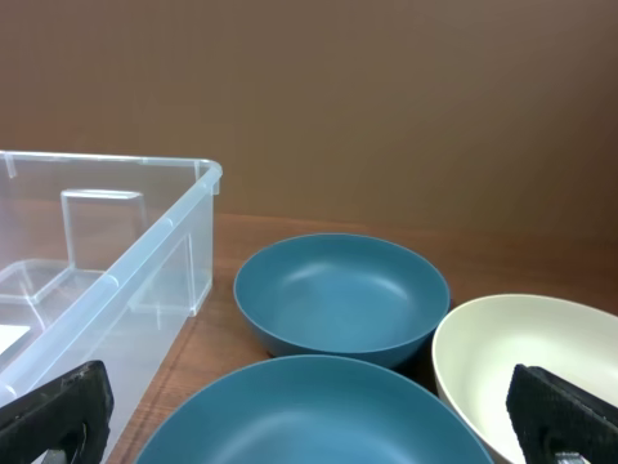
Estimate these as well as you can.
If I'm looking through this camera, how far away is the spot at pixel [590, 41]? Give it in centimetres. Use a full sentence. The spot at pixel [590, 41] is at a depth of 49 centimetres.
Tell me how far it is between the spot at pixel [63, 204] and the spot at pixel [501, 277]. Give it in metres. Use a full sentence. The distance separating the spot at pixel [63, 204] and the spot at pixel [501, 277] is roughly 0.51 metres.
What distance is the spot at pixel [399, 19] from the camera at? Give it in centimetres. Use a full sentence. The camera sees the spot at pixel [399, 19] at a depth of 51 centimetres.
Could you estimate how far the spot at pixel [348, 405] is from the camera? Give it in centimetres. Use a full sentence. Relative to the camera, the spot at pixel [348, 405] sits at a depth of 29 centimetres.
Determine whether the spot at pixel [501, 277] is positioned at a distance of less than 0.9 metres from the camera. yes
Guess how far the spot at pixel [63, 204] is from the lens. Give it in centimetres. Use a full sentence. The spot at pixel [63, 204] sits 46 centimetres from the camera.
